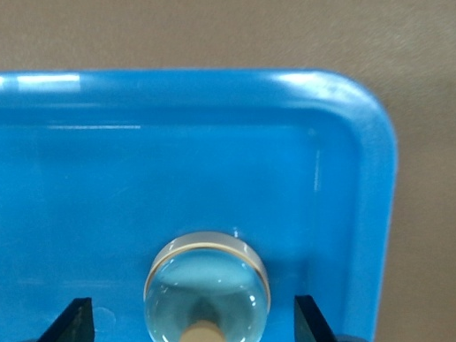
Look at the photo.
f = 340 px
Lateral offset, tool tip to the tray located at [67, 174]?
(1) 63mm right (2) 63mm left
(2)
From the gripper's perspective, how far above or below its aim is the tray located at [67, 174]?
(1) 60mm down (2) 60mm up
(2)
